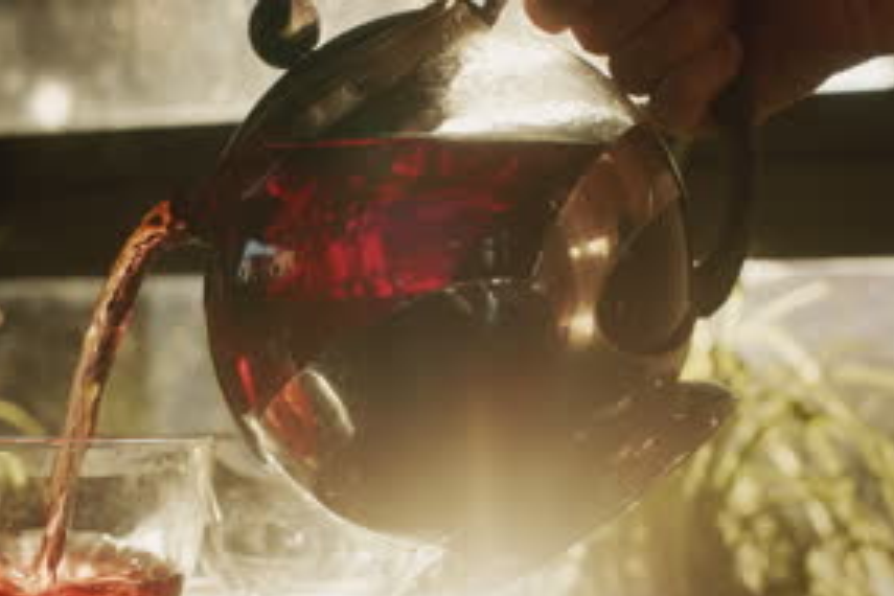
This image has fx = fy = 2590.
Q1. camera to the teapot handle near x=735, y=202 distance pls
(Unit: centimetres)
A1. 69.4 centimetres

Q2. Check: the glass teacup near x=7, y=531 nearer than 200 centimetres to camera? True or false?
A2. true

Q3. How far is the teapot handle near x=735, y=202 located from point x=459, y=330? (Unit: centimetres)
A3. 8.3 centimetres

